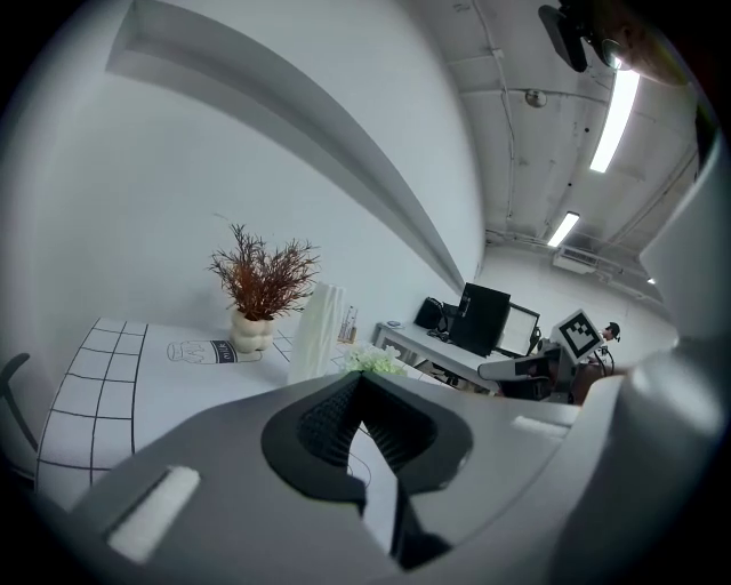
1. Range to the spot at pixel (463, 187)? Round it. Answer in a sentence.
The range from the camera to the spot at pixel (463, 187) is 137 centimetres.
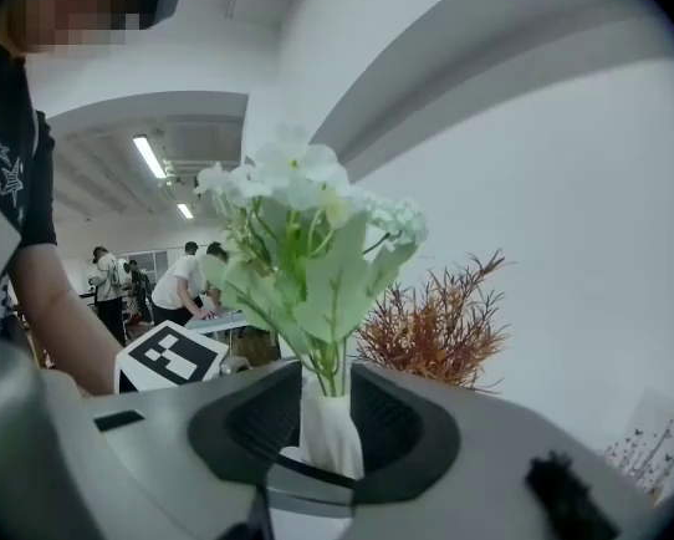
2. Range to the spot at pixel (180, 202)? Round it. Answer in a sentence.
The range from the camera to the spot at pixel (180, 202) is 314 centimetres.
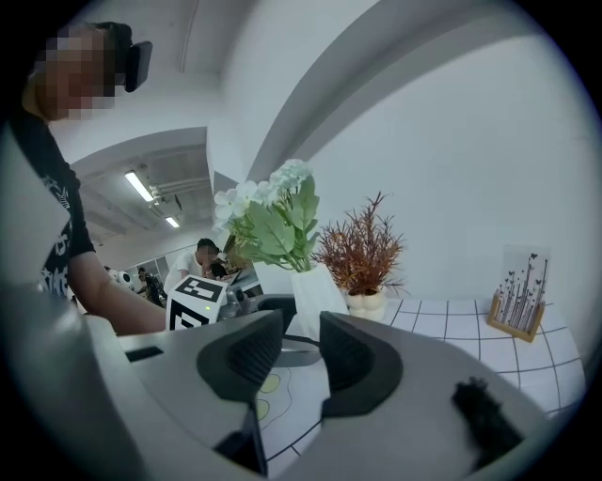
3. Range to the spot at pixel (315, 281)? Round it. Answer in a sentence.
The range from the camera to the spot at pixel (315, 281) is 16 centimetres.
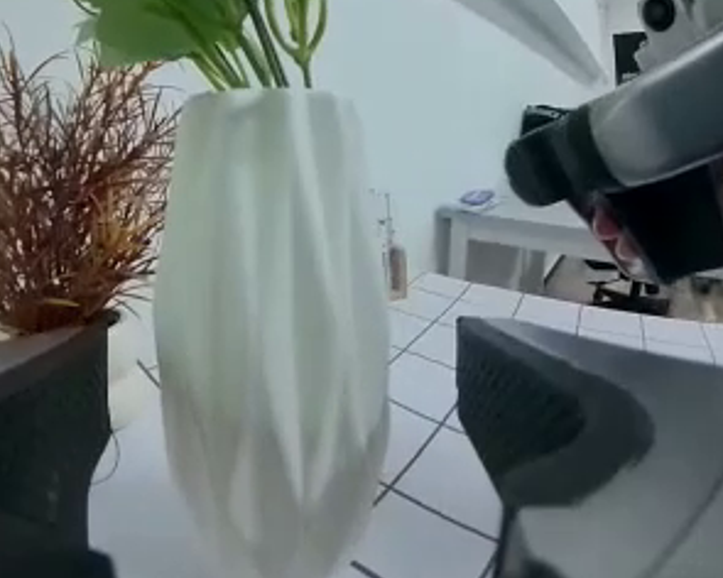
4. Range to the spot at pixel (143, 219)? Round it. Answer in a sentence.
The range from the camera to the spot at pixel (143, 219) is 19 centimetres.
